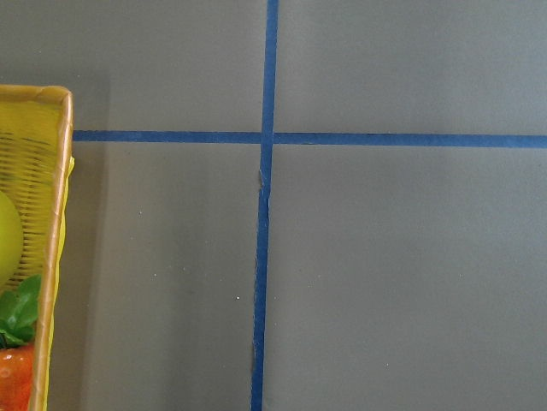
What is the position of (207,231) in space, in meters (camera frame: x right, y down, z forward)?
(-0.060, 0.024, 0.353)

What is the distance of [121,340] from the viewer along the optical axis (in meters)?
0.356

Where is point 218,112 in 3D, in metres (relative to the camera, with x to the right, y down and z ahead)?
(-0.051, -0.082, 0.356)

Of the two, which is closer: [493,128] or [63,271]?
[493,128]

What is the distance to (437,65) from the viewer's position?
0.336m

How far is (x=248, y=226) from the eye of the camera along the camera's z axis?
34.9 cm

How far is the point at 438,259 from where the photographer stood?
13.02 inches

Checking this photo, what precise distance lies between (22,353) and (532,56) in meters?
0.493

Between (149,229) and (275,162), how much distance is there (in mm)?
129

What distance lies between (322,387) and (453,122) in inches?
9.86

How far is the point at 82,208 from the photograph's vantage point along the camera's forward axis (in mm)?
365

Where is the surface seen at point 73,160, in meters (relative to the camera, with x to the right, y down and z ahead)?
(-0.182, -0.039, 0.357)

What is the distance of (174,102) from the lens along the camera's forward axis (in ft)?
1.182

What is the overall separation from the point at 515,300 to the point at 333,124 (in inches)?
8.23

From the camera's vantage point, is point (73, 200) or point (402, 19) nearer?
point (402, 19)

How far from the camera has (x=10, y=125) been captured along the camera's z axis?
0.347 m

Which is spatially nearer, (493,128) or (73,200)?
(493,128)

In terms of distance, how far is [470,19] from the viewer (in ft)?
1.097

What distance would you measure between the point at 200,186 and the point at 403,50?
0.212 metres

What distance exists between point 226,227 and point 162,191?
0.067m

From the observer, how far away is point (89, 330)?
1.180ft
